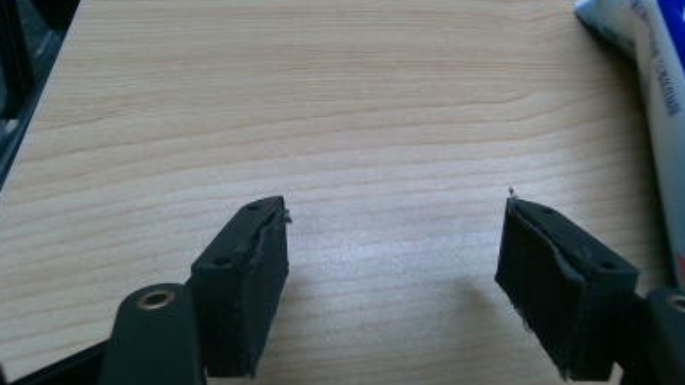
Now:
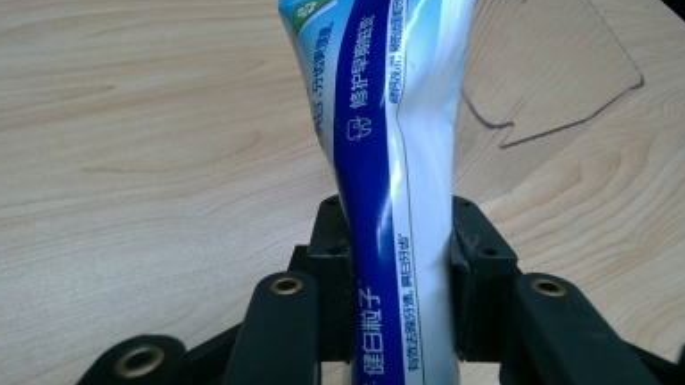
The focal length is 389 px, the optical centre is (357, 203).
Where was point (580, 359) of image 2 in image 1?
on the gripper
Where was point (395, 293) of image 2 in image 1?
out of view
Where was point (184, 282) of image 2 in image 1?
[512, 70]
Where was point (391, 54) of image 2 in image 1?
out of view
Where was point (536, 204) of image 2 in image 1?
out of view
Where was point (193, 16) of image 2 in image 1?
out of view
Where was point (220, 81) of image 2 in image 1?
out of view
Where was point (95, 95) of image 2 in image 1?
out of view
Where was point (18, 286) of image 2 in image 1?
[348, 39]
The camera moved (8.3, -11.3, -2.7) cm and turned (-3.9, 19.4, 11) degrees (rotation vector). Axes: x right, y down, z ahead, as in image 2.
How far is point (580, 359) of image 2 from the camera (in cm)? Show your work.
Match in image 1: it moves with the camera, so can't triangulate
Depth by eye ≈ 5.4 cm
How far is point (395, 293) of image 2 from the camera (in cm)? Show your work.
Match in image 1: out of view, so can't triangulate
Depth by eye ≈ 7.8 cm
